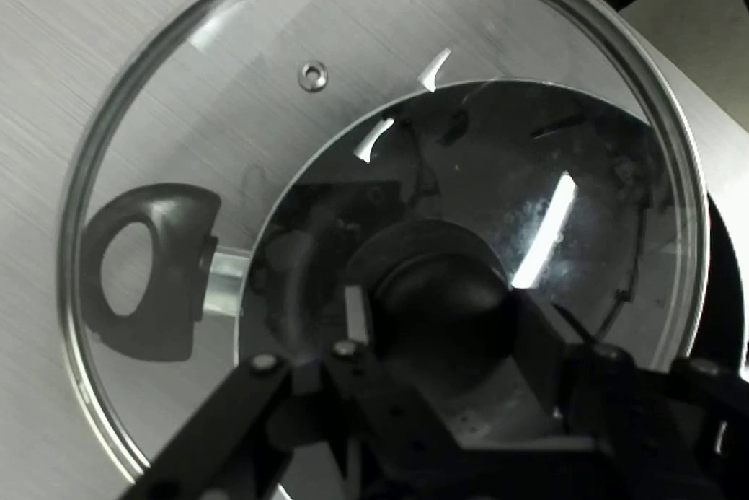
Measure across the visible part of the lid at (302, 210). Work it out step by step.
Actual size: about 24.5 cm
Edge pixels: (59, 261), (686, 132)
Apparent size = sqrt((686 - 59)^2 + (261 - 132)^2) = 640 px
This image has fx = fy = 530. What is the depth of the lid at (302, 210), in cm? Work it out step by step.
Distance = focal length * actual size / apparent size = 530 * 24.5 / 640 = 20.3 cm
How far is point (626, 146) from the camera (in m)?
0.212
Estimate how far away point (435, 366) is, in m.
0.160
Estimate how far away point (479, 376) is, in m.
0.161
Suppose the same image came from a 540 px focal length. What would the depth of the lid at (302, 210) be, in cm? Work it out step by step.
Distance = focal length * actual size / apparent size = 540 * 24.5 / 640 = 20.7 cm
